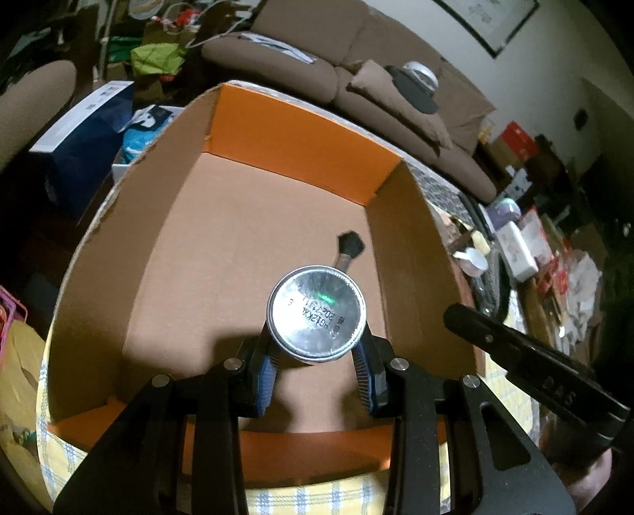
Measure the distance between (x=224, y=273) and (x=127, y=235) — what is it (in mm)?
92

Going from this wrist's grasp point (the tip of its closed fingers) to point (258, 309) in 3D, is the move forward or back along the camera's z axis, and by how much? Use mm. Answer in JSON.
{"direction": "forward", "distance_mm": 61}

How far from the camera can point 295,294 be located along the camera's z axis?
83 mm

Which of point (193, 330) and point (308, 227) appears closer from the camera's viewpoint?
point (193, 330)

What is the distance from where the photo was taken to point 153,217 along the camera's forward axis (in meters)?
0.154

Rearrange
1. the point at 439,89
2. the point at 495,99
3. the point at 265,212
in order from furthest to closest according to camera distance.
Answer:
the point at 495,99
the point at 439,89
the point at 265,212

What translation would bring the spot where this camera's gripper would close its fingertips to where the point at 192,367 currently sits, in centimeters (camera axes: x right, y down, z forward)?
(-8.6, 4.4, 1.2)

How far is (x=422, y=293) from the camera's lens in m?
0.216

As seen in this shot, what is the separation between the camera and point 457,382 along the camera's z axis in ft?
0.221

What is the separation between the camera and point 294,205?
0.894 feet

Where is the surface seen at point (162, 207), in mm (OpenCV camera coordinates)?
(-124, -39, 168)

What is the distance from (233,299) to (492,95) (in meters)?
2.443

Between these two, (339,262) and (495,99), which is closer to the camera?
(339,262)

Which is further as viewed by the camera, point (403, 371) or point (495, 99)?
point (495, 99)

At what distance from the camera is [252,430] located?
13.6 centimetres

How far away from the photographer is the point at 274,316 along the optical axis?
0.081 meters

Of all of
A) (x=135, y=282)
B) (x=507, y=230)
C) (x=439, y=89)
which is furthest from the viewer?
(x=439, y=89)

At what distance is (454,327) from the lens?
0.133 meters

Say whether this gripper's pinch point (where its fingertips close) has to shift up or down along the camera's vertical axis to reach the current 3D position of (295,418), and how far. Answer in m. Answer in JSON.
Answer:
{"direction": "down", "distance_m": 0.089}

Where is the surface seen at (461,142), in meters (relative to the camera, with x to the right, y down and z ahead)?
(1.062, -0.825, 1.410)

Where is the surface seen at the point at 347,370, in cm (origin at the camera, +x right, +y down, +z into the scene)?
(2.9, 10.1, 19.6)

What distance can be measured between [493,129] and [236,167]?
2.495 meters

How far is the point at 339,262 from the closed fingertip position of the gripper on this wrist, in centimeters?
12.9

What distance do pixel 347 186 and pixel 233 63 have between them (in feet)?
2.768

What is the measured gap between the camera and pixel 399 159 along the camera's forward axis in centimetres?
27.8

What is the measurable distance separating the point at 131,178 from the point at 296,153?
19.6 cm

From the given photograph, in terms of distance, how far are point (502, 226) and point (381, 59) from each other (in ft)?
4.007
